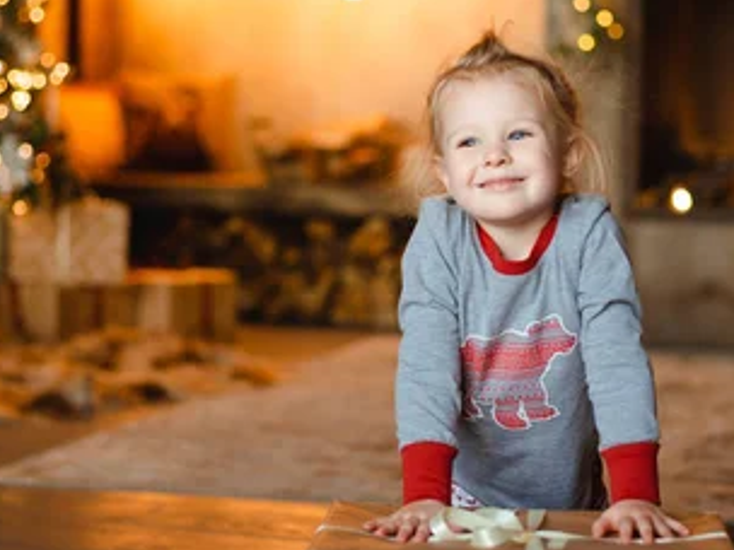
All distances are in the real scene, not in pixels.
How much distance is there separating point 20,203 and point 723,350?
208 cm

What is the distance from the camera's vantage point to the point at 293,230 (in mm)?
6157

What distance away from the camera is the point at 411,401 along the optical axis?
5.75 feet

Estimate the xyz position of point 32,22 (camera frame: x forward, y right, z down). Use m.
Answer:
(4.67, -0.91, -0.69)

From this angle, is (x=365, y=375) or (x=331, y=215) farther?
(x=331, y=215)

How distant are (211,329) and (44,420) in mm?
1579

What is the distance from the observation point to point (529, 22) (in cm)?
611

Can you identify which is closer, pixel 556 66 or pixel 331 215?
pixel 556 66

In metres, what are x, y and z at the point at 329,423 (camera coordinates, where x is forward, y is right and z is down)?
(3.62, -0.08, 0.31)

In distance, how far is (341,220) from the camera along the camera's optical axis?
20.0ft

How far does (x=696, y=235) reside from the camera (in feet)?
16.4

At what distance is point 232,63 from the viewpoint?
21.5 ft

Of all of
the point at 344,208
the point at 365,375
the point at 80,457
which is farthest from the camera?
the point at 344,208

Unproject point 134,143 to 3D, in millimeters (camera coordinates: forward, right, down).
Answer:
(6119, -834, -471)

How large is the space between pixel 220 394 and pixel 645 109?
1.72 meters

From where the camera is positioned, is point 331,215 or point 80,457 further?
point 331,215

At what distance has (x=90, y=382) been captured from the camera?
3.91 m

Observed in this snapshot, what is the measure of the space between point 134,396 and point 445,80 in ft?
7.61

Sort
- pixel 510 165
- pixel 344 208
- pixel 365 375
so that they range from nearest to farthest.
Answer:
pixel 510 165
pixel 365 375
pixel 344 208

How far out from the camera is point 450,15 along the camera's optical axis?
6265 mm

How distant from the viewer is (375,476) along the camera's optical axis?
3032 millimetres

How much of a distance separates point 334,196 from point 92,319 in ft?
3.59

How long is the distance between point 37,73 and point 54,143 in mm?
210
